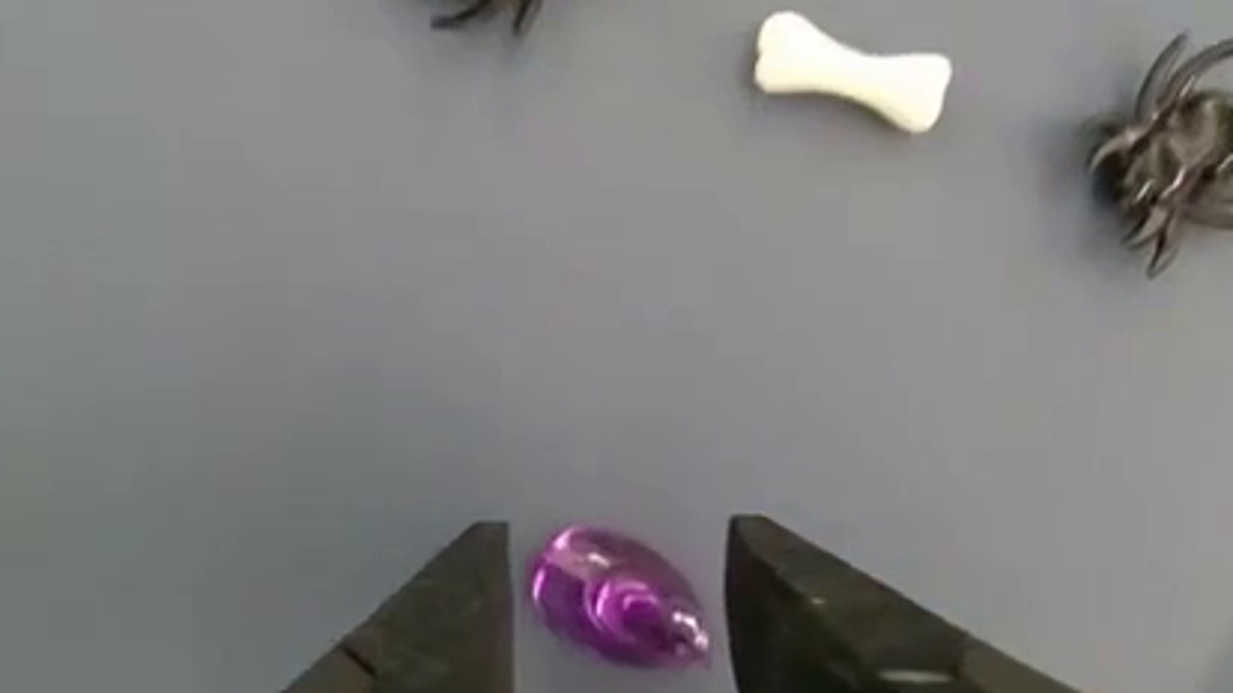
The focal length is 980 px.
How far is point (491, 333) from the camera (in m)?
0.12
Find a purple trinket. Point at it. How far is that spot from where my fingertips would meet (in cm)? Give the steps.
Where the fingertips would meet: pixel (612, 582), depth ≈ 10.9 cm
Purple trinket: pixel (571, 589), depth ≈ 11.7 cm
Ahead = object depth - fingertip depth = 11.7 - 10.9 = 0.8 cm
Right of the fingertips ≈ -0.4 cm
Down from the fingertips ≈ 0.2 cm
Distance = √(ahead² + right² + down²) = √(0.8² + (-0.4)² + 0.2²) = 0.9 cm
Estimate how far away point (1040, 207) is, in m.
0.13
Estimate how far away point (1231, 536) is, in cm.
13.4
